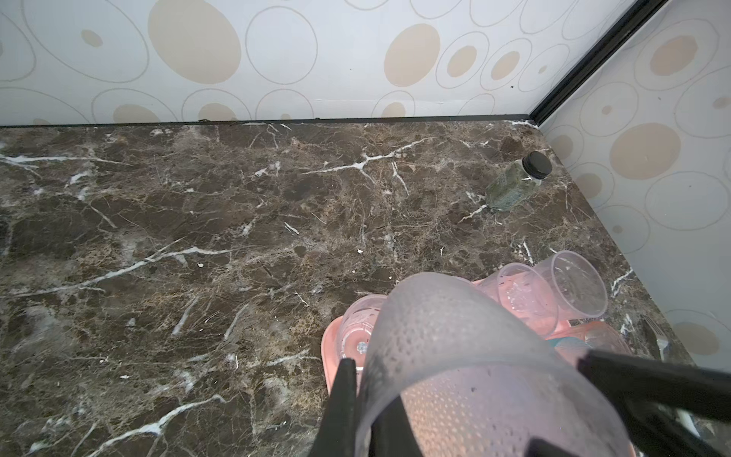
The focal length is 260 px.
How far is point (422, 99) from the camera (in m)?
0.546
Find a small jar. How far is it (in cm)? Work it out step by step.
Pixel: (519, 181)
Edges: (506, 169), (530, 194)
Size in the image = √((530 - 506)² + (194 - 169)²) = 35 px
Actual size ≈ 5.5 cm
Depth = focal length · actual size / size in the image = 260 · 5.5 / 35 = 40.9 cm
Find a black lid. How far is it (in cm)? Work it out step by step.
Pixel: (537, 164)
Edges: (527, 155), (547, 175)
Size in the image = √((547 - 527)² + (175 - 155)²) = 28 px
Actual size ≈ 4.2 cm
Depth = focal length · actual size / size in the image = 260 · 4.2 / 28 = 39.0 cm
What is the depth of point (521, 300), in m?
0.354
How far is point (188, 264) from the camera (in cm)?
31.6
